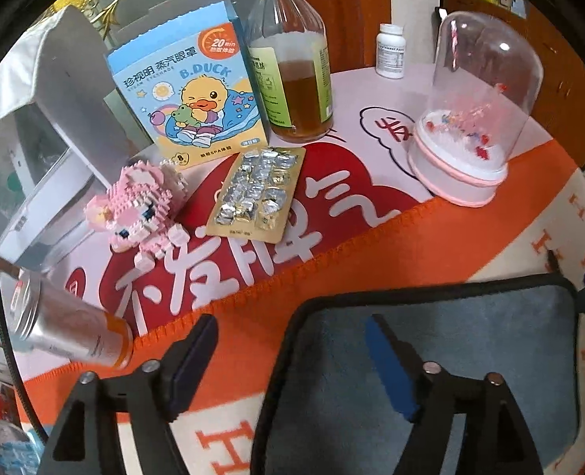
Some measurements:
**Question:** i need the depth for the orange-and-cream blanket at pixel column 250, row 303
**Answer:** 175mm

**Question:** i need the depth for the blister pack at pixel column 255, row 194
**Answer:** 219mm

**Question:** i need the depth for the grey towel at pixel column 448, row 343
**Answer:** 130mm

